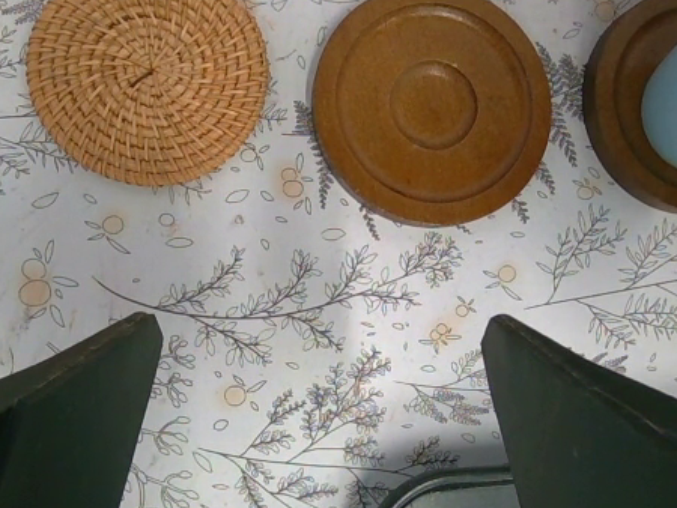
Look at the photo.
ringed dark brown wooden coaster pixel: x=432, y=105
round dark brown wooden coaster position in the image: x=632, y=110
the flower-printed tablecloth at x=301, y=289 distance from lens: 26 cm.
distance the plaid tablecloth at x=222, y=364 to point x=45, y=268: Not in the image.
range to point x=215, y=295: 25 cm.
